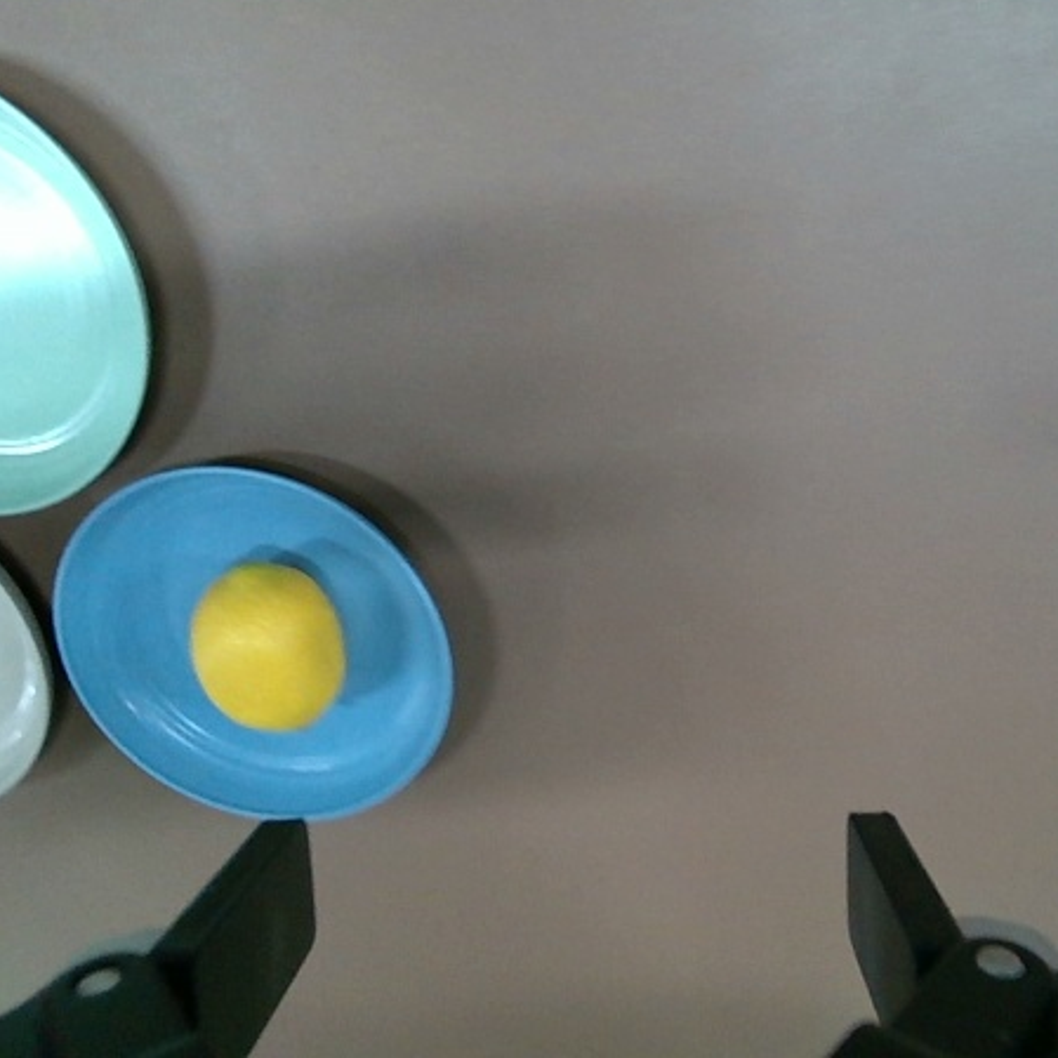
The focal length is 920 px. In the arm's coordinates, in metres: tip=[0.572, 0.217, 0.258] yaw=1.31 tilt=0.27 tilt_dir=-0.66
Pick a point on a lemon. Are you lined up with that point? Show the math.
Lemon: at (267, 632)
Spot straight below the gripper: (672, 426)
Offset right in the image ≈ -0.171 m
Offset up in the image ≈ -0.078 m
Image right, in the arm's axes = (cos(yaw), sin(yaw)) = (cos(1.31), sin(1.31)) = (0.258, 0.966)
Image up, in the arm's axes = (-sin(yaw), cos(yaw)) = (-0.966, 0.258)
Move = offset right × image right + offset up × image up = -0.171 × (0.258, 0.966) + (-0.078) × (-0.966, 0.258) = (0.031, -0.185) m
Goal = tip + move = (0.572, 0.217) + (0.031, -0.185) = (0.603, 0.032) m
Length of the move = √(0.031² + (-0.185)²) = 0.188 m
Lined up (within 0.02 m)? 0.188 ≥ 0.02, so no
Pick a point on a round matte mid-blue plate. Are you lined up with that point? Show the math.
Round matte mid-blue plate: at (151, 550)
Spot straight below the gripper: (672, 426)
Offset right in the image ≈ -0.250 m
Offset up in the image ≈ -0.061 m
Image right, in the arm's axes = (cos(yaw), sin(yaw)) = (cos(1.31), sin(1.31)) = (0.258, 0.966)
Image up, in the arm's axes = (-sin(yaw), cos(yaw)) = (-0.966, 0.258)
Move = offset right × image right + offset up × image up = -0.250 × (0.258, 0.966) + (-0.061) × (-0.966, 0.258) = (-0.006, -0.257) m
Goal = tip + move = (0.572, 0.217) + (-0.006, -0.257) = (0.566, -0.040) m
Length of the move = √((-0.006)² + (-0.257)²) = 0.257 m
Lined up (within 0.02 m)? 0.257 ≥ 0.02, so no
